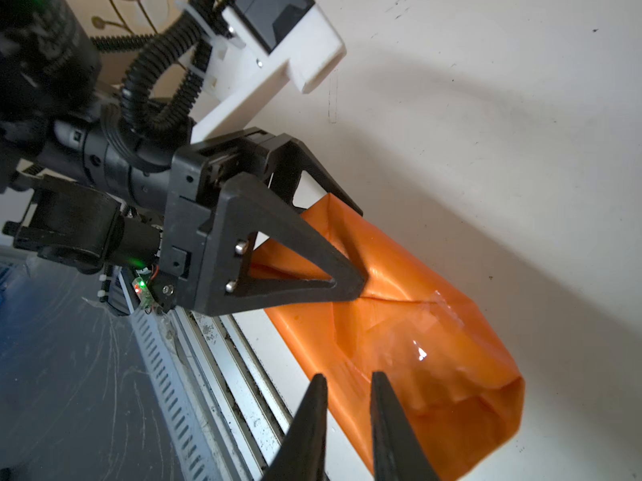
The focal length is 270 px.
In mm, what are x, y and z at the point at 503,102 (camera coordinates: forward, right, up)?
(258, 190, 134)

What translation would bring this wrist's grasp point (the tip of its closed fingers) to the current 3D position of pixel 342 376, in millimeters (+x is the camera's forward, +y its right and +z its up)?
(28, 1, -10)

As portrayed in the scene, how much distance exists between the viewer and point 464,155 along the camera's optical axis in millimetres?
261

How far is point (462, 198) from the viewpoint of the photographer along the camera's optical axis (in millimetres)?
249

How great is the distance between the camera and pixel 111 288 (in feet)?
1.467

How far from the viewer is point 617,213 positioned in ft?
0.620

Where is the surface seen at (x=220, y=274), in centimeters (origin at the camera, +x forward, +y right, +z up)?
(12.8, -4.5, -1.4)

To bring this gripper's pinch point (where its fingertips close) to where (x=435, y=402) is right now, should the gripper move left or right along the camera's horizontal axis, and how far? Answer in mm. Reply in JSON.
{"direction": "right", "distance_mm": 37}

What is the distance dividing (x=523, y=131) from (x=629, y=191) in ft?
0.312

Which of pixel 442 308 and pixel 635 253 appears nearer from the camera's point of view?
pixel 442 308

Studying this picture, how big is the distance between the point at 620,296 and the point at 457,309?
17.3 cm

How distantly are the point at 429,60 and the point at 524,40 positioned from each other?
10.0cm

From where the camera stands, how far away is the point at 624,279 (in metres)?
0.177

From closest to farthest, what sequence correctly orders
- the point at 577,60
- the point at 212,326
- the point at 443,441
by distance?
the point at 443,441, the point at 577,60, the point at 212,326

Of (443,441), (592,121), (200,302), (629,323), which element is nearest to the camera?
(443,441)

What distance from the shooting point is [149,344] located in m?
0.385

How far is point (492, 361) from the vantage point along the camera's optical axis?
99mm

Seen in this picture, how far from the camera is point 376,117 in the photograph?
1.073ft

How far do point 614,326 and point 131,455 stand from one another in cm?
49.4

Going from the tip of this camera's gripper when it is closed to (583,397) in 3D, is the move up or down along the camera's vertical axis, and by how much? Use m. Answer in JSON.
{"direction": "down", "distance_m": 0.055}

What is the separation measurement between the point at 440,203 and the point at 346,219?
0.150m

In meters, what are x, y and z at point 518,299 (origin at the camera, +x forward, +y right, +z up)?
(0.206, 0.162, -0.046)

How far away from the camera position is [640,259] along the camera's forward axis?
0.176 m

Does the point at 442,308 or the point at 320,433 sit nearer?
the point at 320,433

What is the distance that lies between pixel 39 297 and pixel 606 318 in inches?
31.97

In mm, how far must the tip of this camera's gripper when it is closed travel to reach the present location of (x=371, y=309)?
43

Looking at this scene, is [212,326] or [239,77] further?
[212,326]
